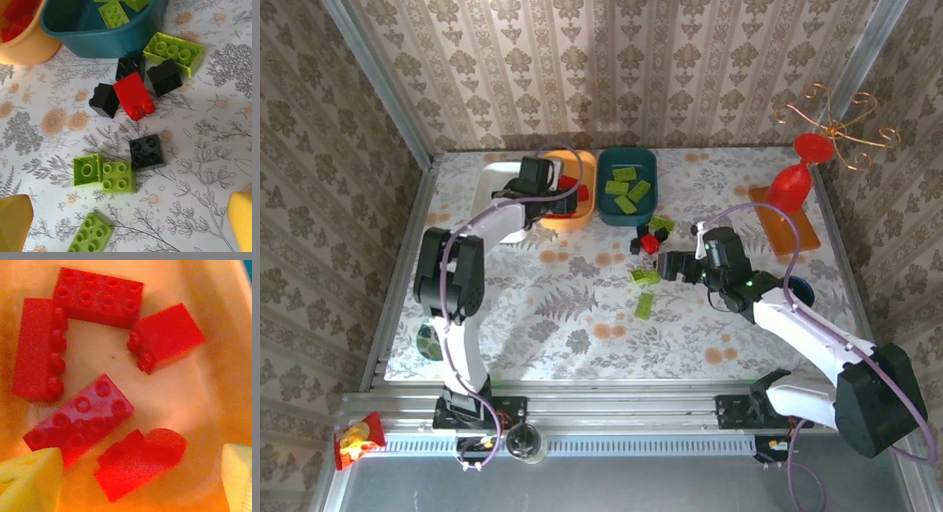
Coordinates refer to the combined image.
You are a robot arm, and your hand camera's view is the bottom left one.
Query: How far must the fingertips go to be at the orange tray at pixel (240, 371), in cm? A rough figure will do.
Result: 10 cm
